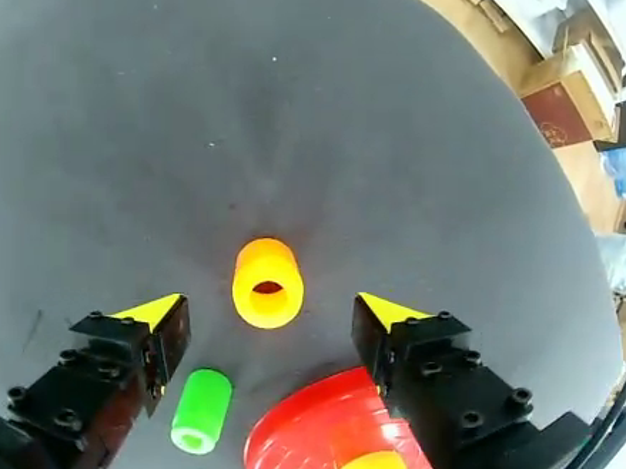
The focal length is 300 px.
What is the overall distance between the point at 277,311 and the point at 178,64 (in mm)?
147

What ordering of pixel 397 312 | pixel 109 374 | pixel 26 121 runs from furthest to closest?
pixel 26 121, pixel 397 312, pixel 109 374

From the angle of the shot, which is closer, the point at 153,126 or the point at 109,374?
the point at 109,374

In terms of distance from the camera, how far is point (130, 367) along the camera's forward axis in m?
0.067

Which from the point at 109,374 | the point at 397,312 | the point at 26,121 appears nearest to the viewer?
the point at 109,374

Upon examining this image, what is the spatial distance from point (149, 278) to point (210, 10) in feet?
0.559

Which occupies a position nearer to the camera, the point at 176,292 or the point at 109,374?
the point at 109,374

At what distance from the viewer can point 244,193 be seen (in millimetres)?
158

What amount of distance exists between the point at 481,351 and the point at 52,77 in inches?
14.61

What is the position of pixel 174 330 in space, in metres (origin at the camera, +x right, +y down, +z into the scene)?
(-0.049, 0.037, 0.099)

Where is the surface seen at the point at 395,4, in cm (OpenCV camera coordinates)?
(6.3, -15.4, 15.8)

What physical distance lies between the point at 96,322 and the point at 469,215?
0.203 m

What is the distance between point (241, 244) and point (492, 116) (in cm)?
18.9

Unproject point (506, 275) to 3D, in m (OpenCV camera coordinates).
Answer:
(0.144, 0.035, 0.189)

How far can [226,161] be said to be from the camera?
6.10 inches

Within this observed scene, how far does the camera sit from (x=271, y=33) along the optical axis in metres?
0.150

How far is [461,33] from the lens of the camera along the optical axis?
167mm

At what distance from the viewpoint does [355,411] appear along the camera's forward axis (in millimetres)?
159

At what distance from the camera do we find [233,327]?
16.5 cm

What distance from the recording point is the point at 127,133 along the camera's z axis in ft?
0.473

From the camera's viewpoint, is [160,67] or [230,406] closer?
[160,67]

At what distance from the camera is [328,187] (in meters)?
0.164

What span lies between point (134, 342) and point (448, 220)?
17.5 cm
